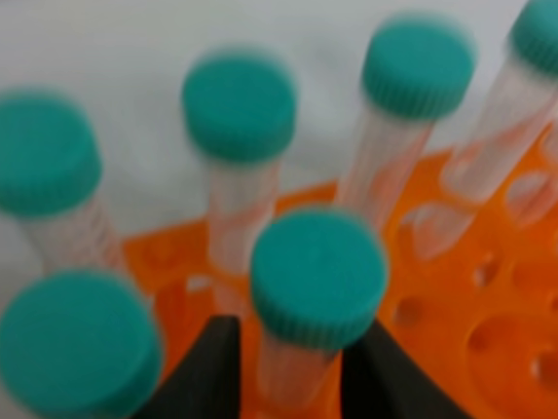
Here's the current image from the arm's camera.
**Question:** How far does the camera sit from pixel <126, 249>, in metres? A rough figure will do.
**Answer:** 0.15 metres.

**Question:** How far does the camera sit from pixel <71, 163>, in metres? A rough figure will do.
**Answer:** 0.09 metres.

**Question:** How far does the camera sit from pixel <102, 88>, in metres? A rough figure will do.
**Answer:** 0.27 metres.

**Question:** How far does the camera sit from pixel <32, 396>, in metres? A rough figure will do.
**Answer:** 0.07 metres.

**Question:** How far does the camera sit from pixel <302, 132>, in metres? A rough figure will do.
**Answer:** 0.26 metres.

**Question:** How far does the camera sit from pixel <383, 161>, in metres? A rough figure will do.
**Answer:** 0.14 metres.

